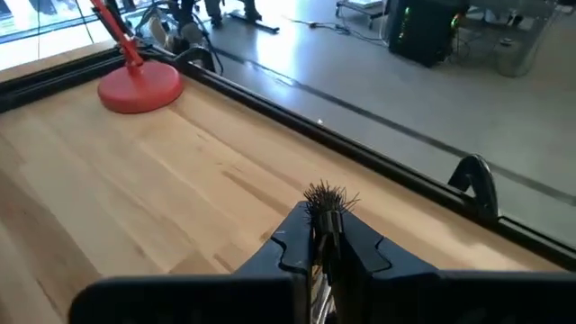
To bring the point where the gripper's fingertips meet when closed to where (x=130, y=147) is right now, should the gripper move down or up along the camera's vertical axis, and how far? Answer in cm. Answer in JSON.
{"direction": "up", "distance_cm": 4.1}

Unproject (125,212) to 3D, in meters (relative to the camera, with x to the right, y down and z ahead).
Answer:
(-0.208, 0.063, 0.358)

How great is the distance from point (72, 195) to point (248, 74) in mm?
2129

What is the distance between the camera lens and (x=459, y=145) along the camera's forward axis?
1767mm

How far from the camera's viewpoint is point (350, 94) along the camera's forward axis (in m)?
2.17

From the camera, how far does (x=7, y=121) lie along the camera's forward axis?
0.48 metres

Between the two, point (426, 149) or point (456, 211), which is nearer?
point (456, 211)

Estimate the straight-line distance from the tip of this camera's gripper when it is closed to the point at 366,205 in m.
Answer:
0.28

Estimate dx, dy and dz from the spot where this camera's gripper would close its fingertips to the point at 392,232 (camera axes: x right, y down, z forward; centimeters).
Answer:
(10.7, 6.6, 23.7)

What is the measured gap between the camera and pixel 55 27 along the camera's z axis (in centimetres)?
281.1

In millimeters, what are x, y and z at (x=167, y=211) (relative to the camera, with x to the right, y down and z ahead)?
(-157, 62, 360)

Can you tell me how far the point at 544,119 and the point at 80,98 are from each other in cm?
258.6

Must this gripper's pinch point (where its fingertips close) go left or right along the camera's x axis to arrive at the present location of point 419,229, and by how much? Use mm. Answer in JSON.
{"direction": "right", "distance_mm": 141}

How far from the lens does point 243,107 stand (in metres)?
0.53

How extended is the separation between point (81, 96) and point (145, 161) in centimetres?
25.3

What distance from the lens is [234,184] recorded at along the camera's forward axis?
15.55 inches

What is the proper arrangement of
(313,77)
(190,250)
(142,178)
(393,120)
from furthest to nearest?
1. (313,77)
2. (393,120)
3. (142,178)
4. (190,250)

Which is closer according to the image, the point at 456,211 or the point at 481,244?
the point at 481,244

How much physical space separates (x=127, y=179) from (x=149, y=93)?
0.613 ft

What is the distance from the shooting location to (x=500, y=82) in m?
2.36

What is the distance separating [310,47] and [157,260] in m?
2.75

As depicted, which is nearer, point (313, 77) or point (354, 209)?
point (354, 209)

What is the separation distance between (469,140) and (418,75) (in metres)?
0.84

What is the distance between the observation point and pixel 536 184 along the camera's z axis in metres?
1.55

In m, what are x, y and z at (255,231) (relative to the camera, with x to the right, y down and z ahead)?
(-0.046, 0.083, 0.343)

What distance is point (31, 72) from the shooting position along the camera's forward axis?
1.863 feet

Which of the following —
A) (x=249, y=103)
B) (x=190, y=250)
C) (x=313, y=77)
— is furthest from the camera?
(x=313, y=77)
